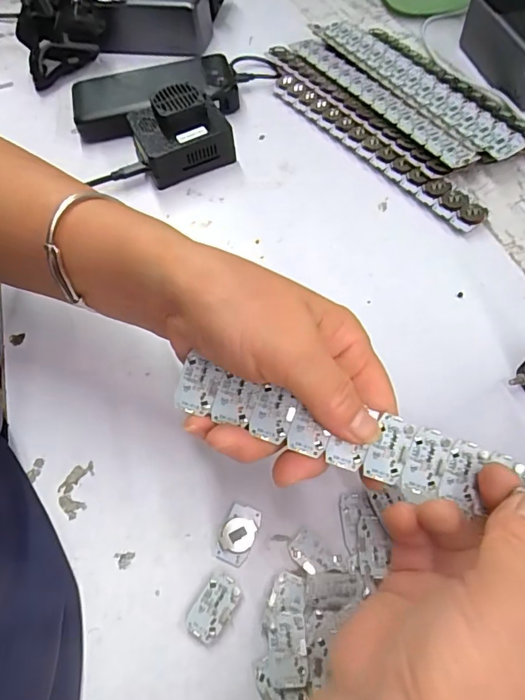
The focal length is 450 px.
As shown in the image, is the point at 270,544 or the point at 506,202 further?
the point at 506,202

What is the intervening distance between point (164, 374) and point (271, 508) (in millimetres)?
113

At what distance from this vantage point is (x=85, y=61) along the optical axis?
48.1 centimetres

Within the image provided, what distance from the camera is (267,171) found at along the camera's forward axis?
15.80 inches

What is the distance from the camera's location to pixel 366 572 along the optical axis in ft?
0.736

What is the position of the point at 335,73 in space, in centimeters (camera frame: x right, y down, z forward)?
(7.3, -27.7, 44.9)

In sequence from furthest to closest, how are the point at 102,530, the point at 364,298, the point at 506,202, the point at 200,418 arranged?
the point at 506,202 > the point at 364,298 > the point at 102,530 > the point at 200,418

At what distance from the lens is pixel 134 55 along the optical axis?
1.674ft

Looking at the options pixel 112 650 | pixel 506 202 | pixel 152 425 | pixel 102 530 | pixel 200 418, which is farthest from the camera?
pixel 506 202

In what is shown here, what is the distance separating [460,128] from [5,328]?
0.403 meters

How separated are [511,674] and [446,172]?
0.342 m

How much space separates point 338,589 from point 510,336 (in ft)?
0.656

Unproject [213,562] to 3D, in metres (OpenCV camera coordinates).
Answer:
(-0.027, 0.115, 0.242)

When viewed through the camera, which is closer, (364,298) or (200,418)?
(200,418)

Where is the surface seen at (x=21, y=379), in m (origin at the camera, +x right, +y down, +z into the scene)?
(-0.166, 0.021, 0.308)

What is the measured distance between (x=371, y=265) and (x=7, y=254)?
0.241 meters

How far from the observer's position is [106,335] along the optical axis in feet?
1.073

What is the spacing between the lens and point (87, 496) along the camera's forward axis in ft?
0.865

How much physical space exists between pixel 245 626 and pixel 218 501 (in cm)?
6.3

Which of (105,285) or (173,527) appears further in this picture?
(173,527)

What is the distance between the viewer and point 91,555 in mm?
248

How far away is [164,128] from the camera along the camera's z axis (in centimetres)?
37.8

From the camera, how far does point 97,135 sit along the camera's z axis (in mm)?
429
